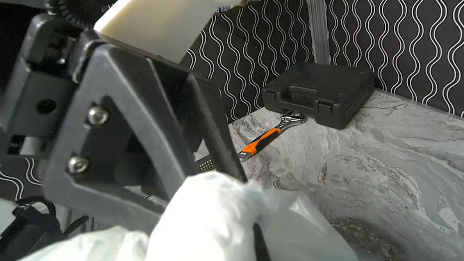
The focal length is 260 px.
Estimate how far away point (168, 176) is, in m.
0.088
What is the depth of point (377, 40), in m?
0.687
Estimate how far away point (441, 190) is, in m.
0.407
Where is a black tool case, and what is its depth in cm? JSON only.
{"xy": [326, 92], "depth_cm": 62.5}
